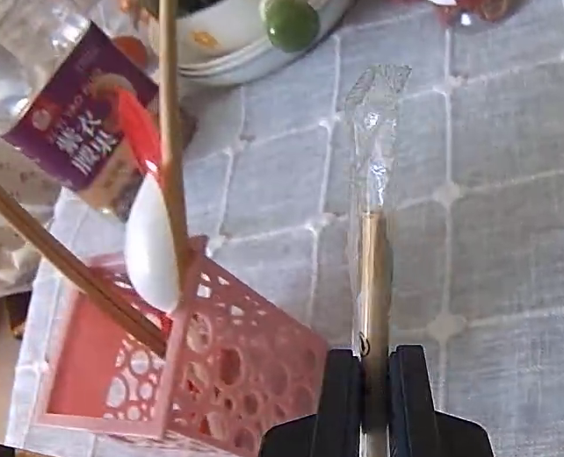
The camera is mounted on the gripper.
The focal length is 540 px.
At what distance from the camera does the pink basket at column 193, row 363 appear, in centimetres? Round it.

23

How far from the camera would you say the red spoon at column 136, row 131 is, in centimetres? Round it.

22

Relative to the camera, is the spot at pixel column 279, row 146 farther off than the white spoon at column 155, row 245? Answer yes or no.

Yes

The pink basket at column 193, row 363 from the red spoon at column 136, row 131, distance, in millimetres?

85

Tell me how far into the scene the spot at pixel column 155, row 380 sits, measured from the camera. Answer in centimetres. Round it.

30

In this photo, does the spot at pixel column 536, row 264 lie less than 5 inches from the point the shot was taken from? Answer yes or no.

No

